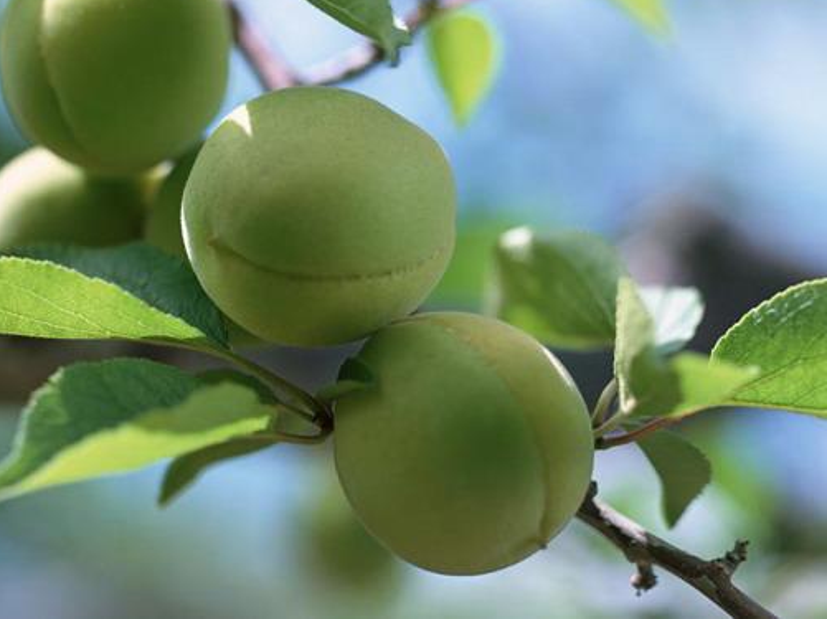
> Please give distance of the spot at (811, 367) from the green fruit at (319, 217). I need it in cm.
7.5
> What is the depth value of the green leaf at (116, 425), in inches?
9.4
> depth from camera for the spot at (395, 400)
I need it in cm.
26.4
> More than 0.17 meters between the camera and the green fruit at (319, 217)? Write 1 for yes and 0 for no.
1
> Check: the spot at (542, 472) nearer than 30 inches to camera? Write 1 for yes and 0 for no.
1
